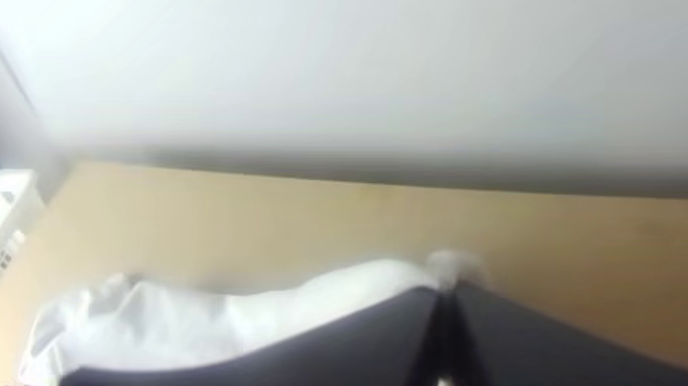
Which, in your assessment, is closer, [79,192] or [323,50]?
[323,50]

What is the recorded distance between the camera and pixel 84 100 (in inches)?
40.26

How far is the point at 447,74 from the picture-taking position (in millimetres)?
629

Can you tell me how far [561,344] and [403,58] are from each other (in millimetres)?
607

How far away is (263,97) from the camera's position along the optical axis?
2.587 feet

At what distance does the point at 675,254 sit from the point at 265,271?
1.417ft

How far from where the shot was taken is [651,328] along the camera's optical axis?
0.418 m

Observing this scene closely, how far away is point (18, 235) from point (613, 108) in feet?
3.046

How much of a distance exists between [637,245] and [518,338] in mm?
493

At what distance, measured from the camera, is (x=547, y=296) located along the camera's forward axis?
0.480 meters

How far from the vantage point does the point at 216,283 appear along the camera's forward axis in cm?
62.5

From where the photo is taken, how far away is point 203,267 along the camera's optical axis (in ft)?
2.127

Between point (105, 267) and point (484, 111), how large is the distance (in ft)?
1.781

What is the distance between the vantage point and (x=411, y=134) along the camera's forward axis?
0.725 m

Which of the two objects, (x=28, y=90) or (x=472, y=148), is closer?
(x=472, y=148)

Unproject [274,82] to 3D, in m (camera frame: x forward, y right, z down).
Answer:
(0.755, -0.098, -0.150)

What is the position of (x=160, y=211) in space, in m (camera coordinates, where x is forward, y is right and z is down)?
(0.750, -0.260, 0.029)

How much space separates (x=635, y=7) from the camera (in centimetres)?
46.5

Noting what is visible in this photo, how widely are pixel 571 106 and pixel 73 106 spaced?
96.4cm

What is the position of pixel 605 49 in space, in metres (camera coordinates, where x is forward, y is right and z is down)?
(0.516, 0.268, -0.150)

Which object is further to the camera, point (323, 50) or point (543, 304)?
point (323, 50)

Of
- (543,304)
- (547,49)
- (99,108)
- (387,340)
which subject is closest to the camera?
(387,340)

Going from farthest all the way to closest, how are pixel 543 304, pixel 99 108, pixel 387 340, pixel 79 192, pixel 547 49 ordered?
1. pixel 99 108
2. pixel 79 192
3. pixel 547 49
4. pixel 543 304
5. pixel 387 340
